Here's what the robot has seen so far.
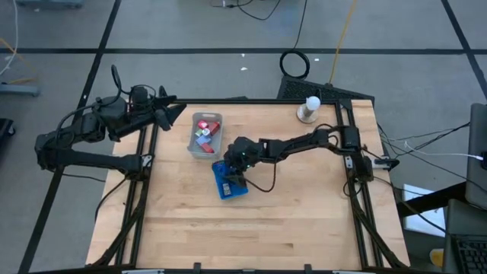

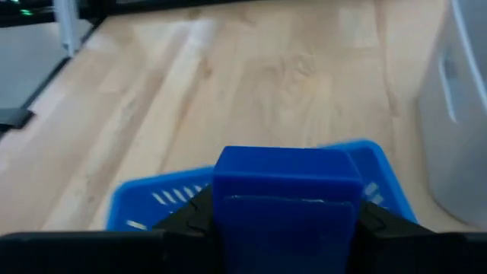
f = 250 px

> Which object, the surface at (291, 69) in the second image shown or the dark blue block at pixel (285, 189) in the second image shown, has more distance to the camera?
The surface at (291, 69) in the second image shown
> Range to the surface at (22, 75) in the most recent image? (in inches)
15 inches
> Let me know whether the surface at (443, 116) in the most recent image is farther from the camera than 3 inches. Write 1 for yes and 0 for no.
1
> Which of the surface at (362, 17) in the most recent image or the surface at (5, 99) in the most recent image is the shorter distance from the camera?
The surface at (362, 17) in the most recent image
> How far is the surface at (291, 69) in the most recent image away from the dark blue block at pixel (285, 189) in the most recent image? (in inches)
9 inches
